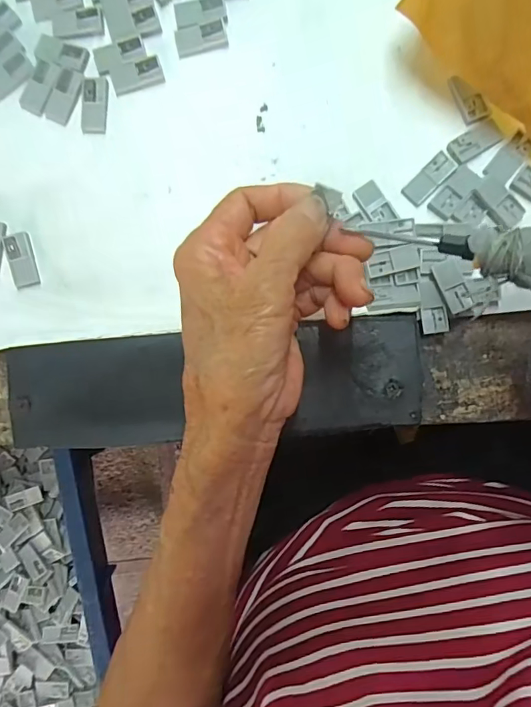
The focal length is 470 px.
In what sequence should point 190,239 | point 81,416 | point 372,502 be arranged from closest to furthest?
point 190,239
point 81,416
point 372,502

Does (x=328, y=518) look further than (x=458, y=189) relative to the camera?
Yes

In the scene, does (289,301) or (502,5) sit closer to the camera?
(289,301)

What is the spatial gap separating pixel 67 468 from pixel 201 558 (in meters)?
0.201

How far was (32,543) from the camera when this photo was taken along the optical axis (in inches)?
15.48

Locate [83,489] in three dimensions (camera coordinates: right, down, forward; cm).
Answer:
(-14.0, 10.5, 36.2)

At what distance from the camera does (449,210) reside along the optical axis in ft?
0.810

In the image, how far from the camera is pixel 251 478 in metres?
0.199

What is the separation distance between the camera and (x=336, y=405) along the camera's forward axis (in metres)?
0.243

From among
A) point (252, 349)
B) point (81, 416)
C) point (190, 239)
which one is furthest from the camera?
point (81, 416)

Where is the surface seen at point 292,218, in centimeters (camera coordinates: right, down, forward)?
(1.1, -5.5, 19.1)

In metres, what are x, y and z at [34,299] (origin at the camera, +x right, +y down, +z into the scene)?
(-0.124, -0.029, 0.253)

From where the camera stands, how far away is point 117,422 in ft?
0.780

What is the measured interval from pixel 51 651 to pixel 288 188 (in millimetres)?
424

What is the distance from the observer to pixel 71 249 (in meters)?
0.255

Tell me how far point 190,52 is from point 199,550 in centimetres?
25.4

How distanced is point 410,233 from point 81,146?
0.184 m

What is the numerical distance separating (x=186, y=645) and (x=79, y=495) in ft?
0.618

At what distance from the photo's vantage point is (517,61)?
0.246m

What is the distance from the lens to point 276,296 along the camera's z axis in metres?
0.175

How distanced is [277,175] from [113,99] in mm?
99

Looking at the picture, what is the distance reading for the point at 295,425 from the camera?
242mm

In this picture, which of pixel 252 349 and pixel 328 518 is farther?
pixel 328 518
